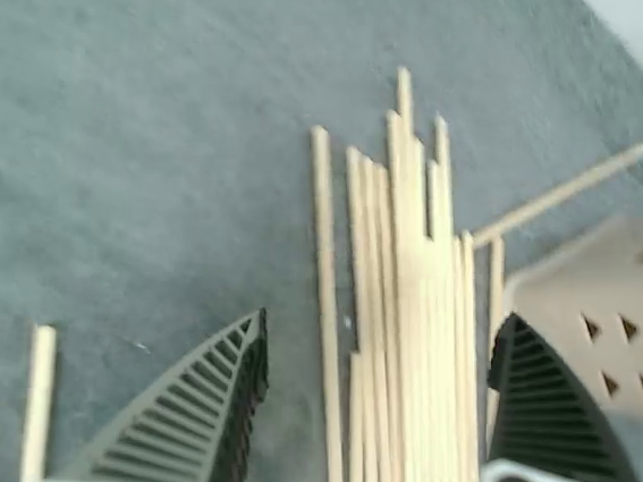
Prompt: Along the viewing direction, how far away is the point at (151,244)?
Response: Depth: 18.3 centimeters.

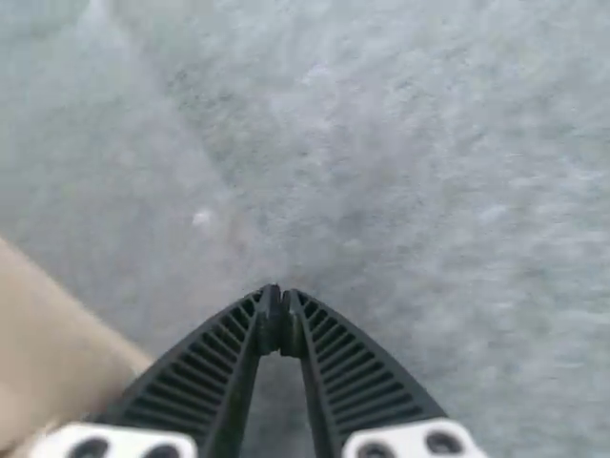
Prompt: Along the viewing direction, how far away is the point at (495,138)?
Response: Depth: 20.2 centimeters.

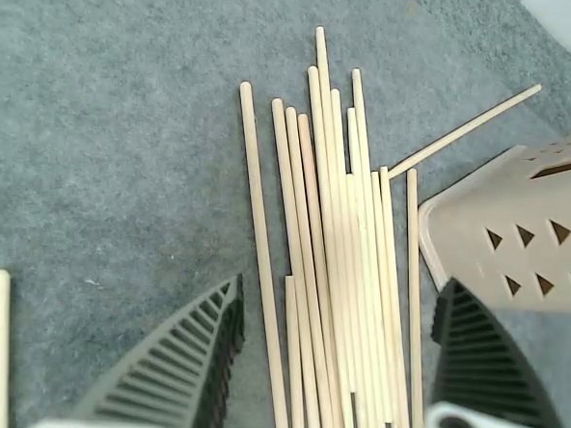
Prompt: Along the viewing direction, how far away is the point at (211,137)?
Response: Depth: 20.6 centimeters.

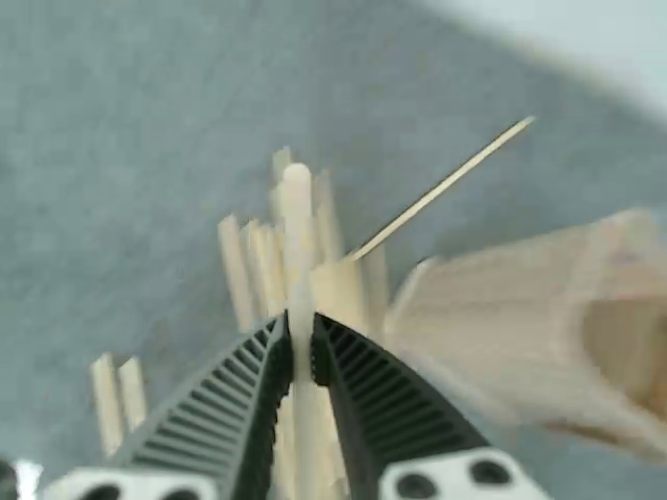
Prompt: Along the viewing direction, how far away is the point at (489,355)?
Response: Depth: 24.4 centimeters.

